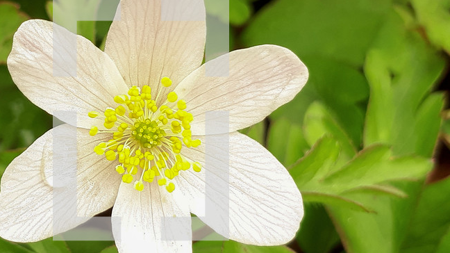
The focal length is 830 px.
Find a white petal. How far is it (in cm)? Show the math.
Pixel: (242, 88)
Edges: (187, 110), (303, 63)
Size in pixels = √((303 − 187)² + (110 − 63)²) = 125 px
True size ≈ 1.4 cm
Distance from the camera = focal length × true size / size in pixels = 830 × 1.4 / 125 = 9.3 cm
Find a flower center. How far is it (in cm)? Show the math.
Pixel: (147, 137)
Edges: (117, 95), (173, 188)
Size in pixels = √((173 − 117)² + (188 − 95)²) = 109 px
True size ≈ 1.3 cm
Distance from the camera = focal length × true size / size in pixels = 830 × 1.3 / 109 = 9.9 cm
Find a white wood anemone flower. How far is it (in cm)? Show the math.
Pixel: (151, 135)
Edges: (12, 46), (296, 229)
Size in pixels = √((296 − 12)² + (229 − 46)²) = 338 px
True size ≈ 4.0 cm
Distance from the camera = focal length × true size / size in pixels = 830 × 4.0 / 338 = 9.8 cm
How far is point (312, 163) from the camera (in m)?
0.106
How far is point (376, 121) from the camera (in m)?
0.117
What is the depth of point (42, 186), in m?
0.096
